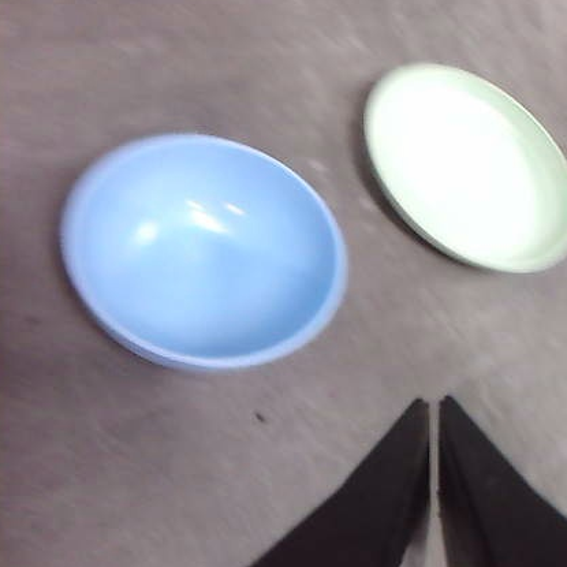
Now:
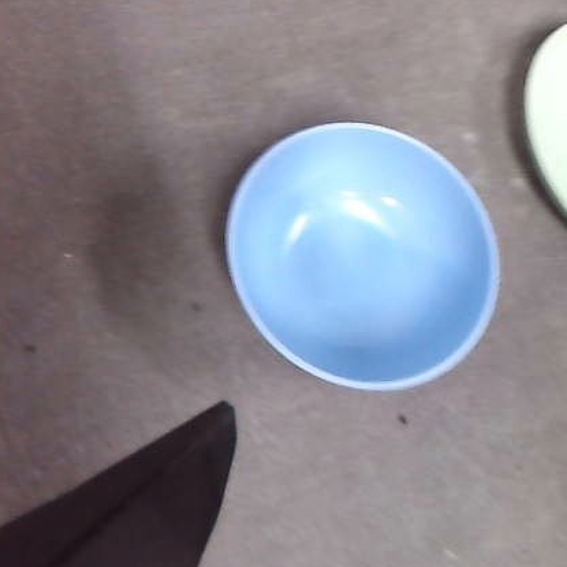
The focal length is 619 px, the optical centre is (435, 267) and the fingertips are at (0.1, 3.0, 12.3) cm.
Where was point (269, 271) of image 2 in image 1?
[113, 272]
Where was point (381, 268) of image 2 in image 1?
[229, 272]
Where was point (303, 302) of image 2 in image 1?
[147, 300]
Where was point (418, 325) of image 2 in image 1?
[269, 320]
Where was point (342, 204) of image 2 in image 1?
[186, 215]
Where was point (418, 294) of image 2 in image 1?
[268, 293]
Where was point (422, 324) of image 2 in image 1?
[273, 318]
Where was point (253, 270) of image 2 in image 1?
[94, 269]
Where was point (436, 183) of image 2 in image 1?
[281, 190]
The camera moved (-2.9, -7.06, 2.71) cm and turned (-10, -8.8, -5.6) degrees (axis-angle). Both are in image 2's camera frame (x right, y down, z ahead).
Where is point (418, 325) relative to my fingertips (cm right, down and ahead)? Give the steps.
Same point in image 1: (269, 320)
Lens distortion: small
Without the rotation = (269, 320) rotated by (10, 8.8, 5.6) degrees = (368, 200)
Disparity in y = 200 - 325 = -125 px
Pixels from centre = 200 - 267 = -67 px
Depth = (focal length · move down - pixels from centre · move ahead) / disparity = (619 · (-7.06) - (-67) · 2.71) / (-125) = (-4370.14 - (-181.57)) / (-125) = -4188.57 / (-125) = 33.5 cm
Right of the camera = (x - centre x) · depth / focal length = (418 - 435) · 33.5 / 619 = -0.9 cm
Down from the camera = (y - centre y) · depth / focal length = (325 - 267) · 33.5 / 619 = 3.1 cm
From the fingertips = (right, down, depth) - fingertips = (-0.9, 3.1, 33.5) - (0.1, 3.0, 12.3) = (-1.0, 0.1, 21.2) cm
If I closed now, would that point be between the fingertips? no
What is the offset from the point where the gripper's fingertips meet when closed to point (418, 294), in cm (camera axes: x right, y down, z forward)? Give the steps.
Same point in image 1: (268, 293)
Lens distortion: small
Without the rotation = (268, 293) rotated by (10, 8.8, 5.6) degrees = (369, 174)
Disparity in y = 174 - 294 = -120 px
Pixels from centre = 174 - 267 = -93 px
Depth = (focal length · move down - pixels from centre · move ahead) / disparity = (619 · (-7.06) - (-93) · 2.71) / (-120) = (-4370.14 - (-252.03)) / (-120) = -4118.11 / (-120) = 34.3 cm
Right of the camera = (x - centre x) · depth / focal length = (418 - 435) · 34.3 / 619 = -0.9 cm
Down from the camera = (y - centre y) · depth / focal length = (294 - 267) · 34.3 / 619 = 1.5 cm
From the fingertips = (right, down, depth) - fingertips = (-0.9, 1.5, 34.3) - (0.1, 3.0, 12.3) = (-1.0, -1.5, 22.0) cm
If I closed now, would that point be between the fingertips? no
